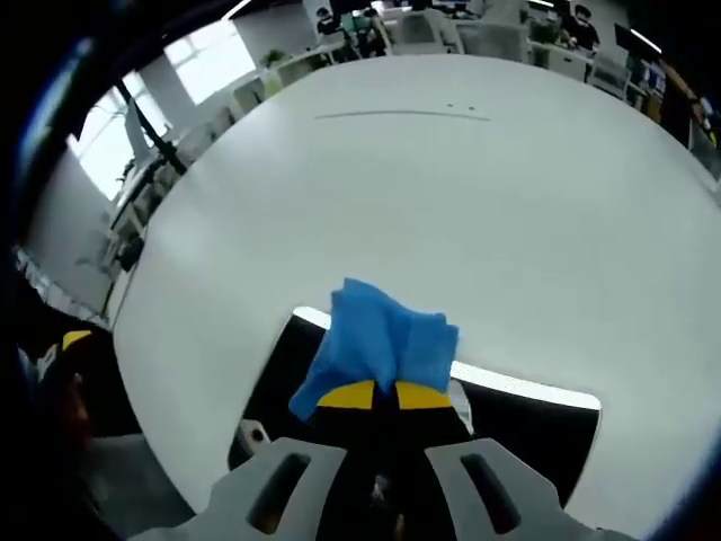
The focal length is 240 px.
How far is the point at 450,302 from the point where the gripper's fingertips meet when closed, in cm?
5.8

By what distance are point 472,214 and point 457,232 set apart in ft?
0.077

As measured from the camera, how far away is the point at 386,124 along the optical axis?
283 millimetres

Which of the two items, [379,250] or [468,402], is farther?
[379,250]

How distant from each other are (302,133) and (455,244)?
325mm

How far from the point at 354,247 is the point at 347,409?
0.423 feet

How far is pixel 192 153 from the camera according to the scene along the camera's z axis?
312.9 centimetres

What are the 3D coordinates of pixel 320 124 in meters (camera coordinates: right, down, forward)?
(-0.089, -0.255, 0.336)

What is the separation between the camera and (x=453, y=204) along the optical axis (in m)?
0.186

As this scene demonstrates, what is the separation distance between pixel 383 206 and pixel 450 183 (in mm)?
66

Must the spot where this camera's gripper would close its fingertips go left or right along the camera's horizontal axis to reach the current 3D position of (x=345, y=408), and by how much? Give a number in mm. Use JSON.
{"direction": "left", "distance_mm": 22}

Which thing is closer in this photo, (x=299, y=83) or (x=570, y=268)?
(x=570, y=268)

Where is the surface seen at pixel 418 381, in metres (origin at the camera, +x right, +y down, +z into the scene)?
(0.021, 0.050, 0.105)

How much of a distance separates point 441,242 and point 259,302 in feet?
0.504

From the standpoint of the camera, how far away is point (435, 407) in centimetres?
8.4

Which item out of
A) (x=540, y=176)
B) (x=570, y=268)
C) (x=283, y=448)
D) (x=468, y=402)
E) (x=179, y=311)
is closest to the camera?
(x=283, y=448)

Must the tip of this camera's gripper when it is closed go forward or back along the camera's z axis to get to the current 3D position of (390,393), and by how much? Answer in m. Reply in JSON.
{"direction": "back", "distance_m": 0.026}

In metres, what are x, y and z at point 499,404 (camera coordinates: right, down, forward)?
(0.071, 0.072, 0.106)

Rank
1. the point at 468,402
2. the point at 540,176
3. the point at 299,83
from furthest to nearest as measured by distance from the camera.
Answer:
the point at 299,83, the point at 540,176, the point at 468,402

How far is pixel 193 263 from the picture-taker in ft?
0.792

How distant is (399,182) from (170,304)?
1.010 ft

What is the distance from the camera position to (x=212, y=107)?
2863 mm

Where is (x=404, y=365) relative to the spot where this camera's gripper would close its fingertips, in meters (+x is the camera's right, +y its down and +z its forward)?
(0.004, -0.012, -0.019)

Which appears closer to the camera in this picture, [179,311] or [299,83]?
[179,311]

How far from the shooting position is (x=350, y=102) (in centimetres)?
36.7

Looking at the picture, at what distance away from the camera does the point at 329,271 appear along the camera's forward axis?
182 mm

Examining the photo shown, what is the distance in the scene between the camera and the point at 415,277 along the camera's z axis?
162 mm
